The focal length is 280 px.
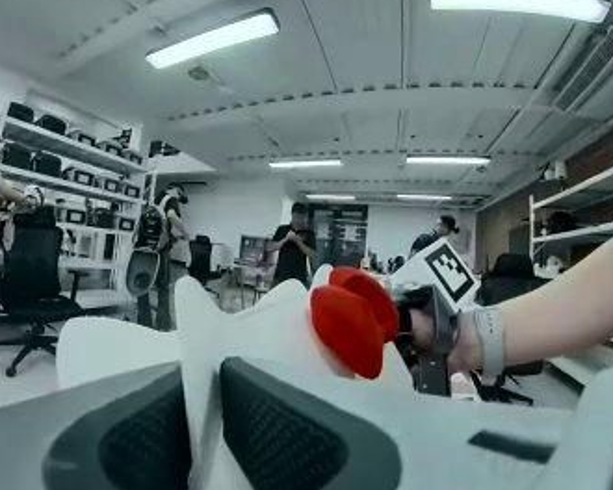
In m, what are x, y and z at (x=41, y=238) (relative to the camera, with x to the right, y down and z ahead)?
(-1.922, -0.015, 1.463)

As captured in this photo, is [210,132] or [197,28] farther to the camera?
[210,132]

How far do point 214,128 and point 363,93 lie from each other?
244.1 centimetres

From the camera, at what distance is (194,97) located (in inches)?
128.25

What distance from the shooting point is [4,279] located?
117.3cm

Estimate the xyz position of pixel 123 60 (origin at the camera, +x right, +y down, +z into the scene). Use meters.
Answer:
(-1.877, -2.092, 2.254)

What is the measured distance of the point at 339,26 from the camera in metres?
2.158

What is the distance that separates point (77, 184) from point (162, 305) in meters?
1.618

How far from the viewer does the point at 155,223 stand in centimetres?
249.7

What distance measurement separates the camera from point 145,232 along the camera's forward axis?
2494 mm

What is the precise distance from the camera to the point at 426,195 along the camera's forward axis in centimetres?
626.0

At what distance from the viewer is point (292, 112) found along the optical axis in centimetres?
354.7

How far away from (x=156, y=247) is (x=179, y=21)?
223.0cm

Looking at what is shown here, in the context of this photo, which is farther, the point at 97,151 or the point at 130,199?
the point at 130,199

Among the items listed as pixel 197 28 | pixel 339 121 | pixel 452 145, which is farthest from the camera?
pixel 452 145

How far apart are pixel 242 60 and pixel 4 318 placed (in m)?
3.633

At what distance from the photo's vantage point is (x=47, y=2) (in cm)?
118.1

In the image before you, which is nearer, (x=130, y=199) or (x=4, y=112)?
(x=4, y=112)

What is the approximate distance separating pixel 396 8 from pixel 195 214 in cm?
499.1

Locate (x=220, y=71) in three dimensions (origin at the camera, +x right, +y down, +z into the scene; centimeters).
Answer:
(-86.3, -198.3, 273.7)

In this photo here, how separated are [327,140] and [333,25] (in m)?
2.600

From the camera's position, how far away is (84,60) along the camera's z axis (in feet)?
6.184

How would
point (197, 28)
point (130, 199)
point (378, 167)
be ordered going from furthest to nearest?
point (378, 167)
point (130, 199)
point (197, 28)
